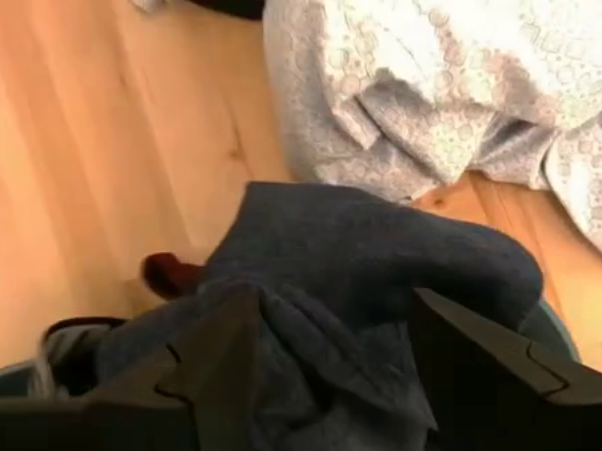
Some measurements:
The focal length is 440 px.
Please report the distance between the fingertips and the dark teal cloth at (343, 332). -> 0.007 m.
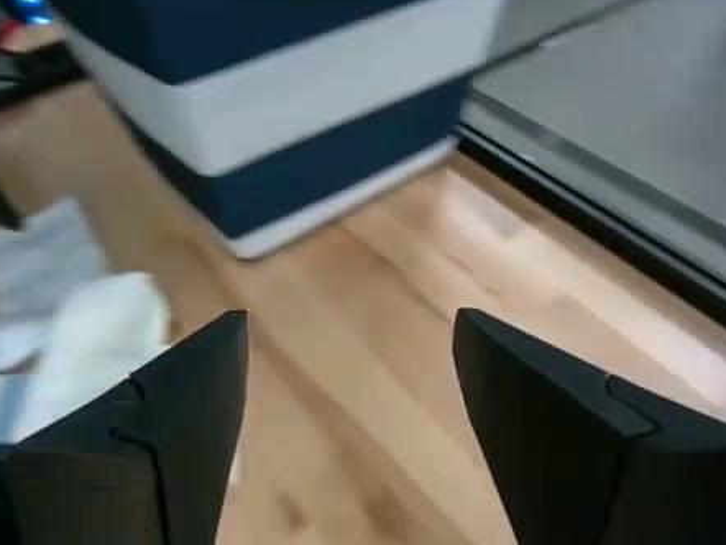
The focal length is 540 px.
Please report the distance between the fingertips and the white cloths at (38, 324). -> 0.308 m.
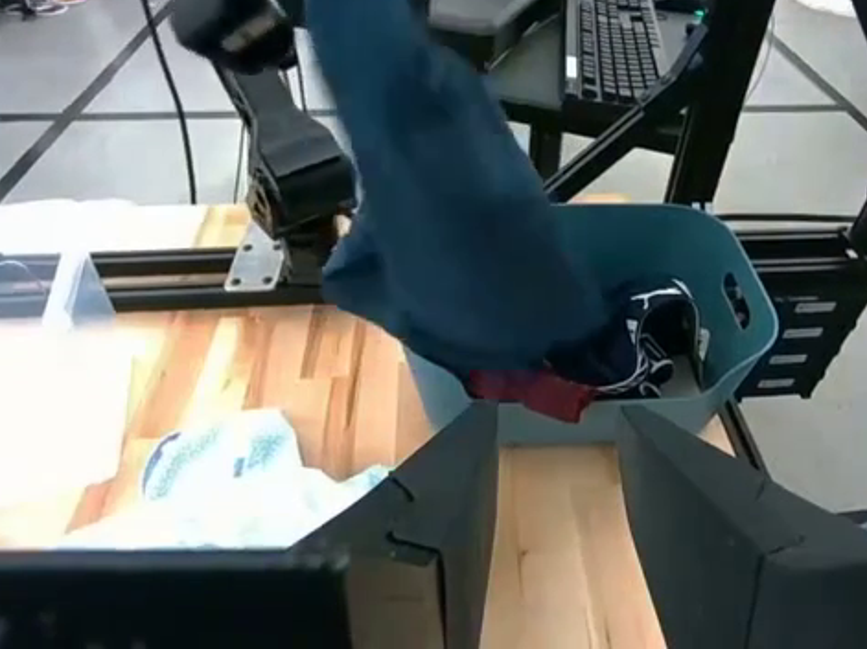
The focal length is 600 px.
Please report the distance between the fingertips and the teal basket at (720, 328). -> 0.421 m.
